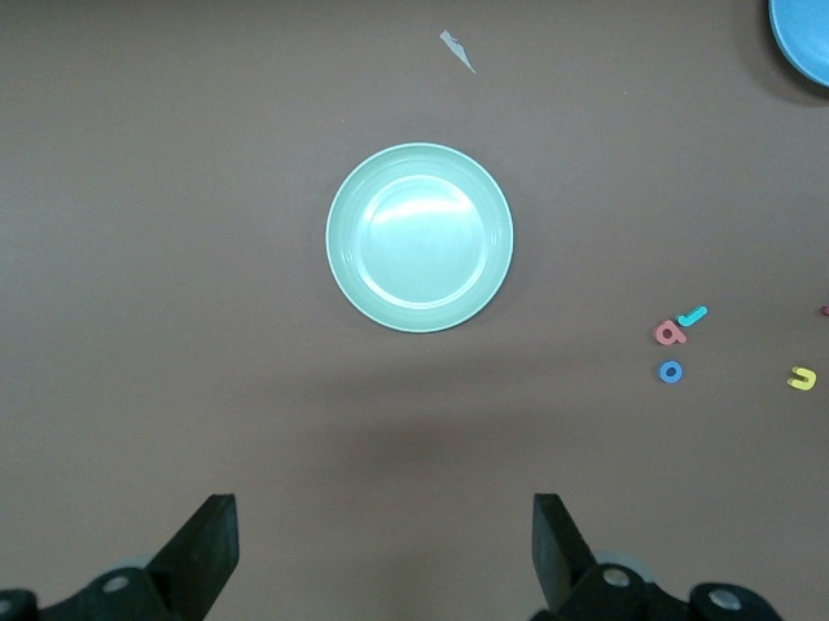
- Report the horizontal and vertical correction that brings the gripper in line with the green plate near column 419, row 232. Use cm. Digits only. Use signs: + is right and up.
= [1.0, 12.0]
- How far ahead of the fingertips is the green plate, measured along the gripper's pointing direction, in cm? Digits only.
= 39.4
